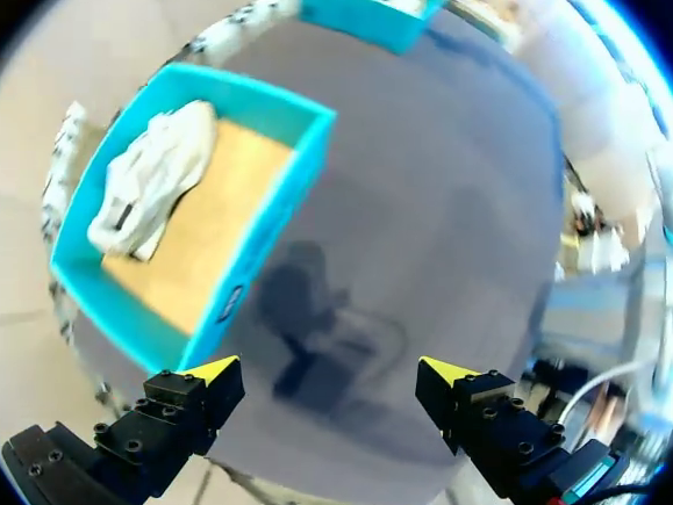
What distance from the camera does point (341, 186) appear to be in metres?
0.399

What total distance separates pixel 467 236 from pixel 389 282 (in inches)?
7.51

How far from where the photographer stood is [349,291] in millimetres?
384

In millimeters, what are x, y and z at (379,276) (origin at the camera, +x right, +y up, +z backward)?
(70, -39, -394)

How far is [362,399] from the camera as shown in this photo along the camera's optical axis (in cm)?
36.9

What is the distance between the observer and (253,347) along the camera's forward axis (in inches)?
13.81

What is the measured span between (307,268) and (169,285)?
23.5 centimetres

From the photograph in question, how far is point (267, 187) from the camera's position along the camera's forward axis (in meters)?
0.373

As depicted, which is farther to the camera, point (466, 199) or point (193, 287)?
point (466, 199)

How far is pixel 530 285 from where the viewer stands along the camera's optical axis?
45.2 centimetres

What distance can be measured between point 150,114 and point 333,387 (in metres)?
0.553

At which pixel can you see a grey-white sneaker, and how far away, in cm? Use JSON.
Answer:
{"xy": [154, 175], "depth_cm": 26.3}

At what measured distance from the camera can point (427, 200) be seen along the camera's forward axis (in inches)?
16.66

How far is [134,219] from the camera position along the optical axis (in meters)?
0.254

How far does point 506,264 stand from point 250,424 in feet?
1.966

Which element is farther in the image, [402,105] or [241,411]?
[402,105]

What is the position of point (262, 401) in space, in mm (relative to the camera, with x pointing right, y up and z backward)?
(-124, -246, -342)

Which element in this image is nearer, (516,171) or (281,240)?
(281,240)
